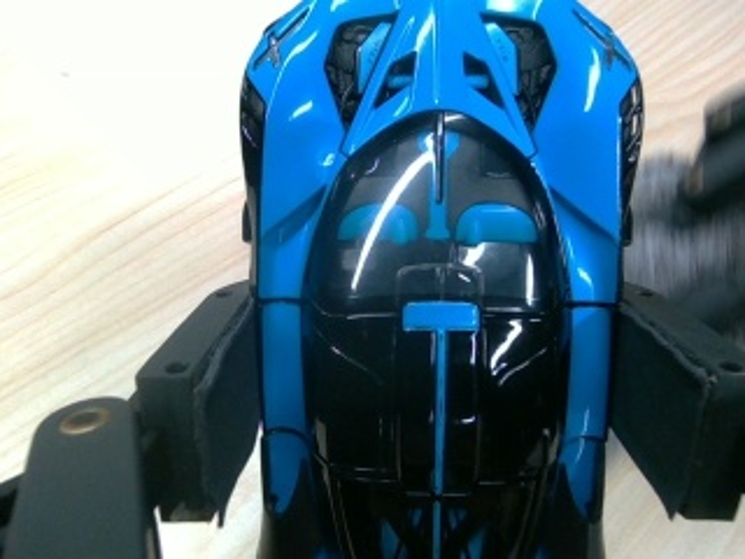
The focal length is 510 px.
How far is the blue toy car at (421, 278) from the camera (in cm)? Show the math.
True span ~ 5.7 cm
Edge pixels: (250, 278), (620, 278)
Span in the image = 620 - 250 = 370 px
Depth = focal length * true span / span in the image = 510 * 5.7 / 370 = 7.9 cm
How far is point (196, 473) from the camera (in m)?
0.063
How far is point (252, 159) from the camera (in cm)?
7.6
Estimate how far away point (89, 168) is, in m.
0.235
